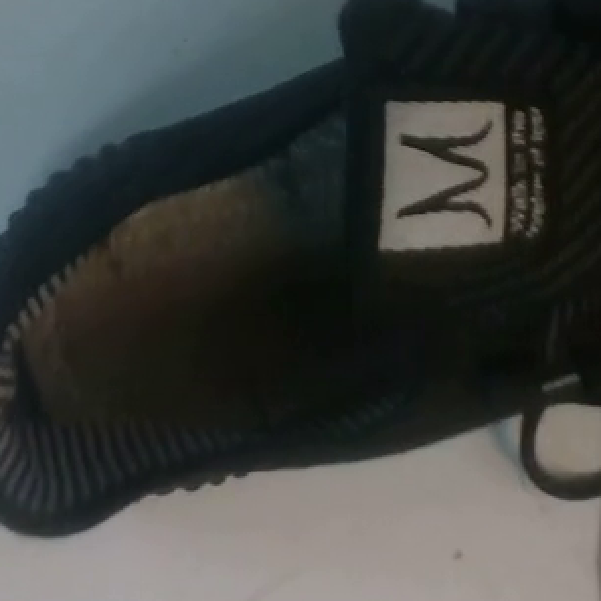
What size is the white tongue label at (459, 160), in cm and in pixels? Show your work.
Actual size ≈ 2.8 cm
Edges: (459, 101), (459, 248)
Size in pixels = 248 − 101 = 147 px
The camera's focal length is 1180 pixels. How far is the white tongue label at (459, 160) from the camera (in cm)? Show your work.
Depth = focal length × actual size ÷ size in pixels = 1180 × 2.8 ÷ 147 = 22.5 cm
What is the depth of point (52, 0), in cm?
31.2
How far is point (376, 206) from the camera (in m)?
0.216
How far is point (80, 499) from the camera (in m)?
0.250
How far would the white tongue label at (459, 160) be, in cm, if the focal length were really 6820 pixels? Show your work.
Depth = focal length × actual size ÷ size in pixels = 6820 × 2.8 ÷ 147 = 129.9 cm
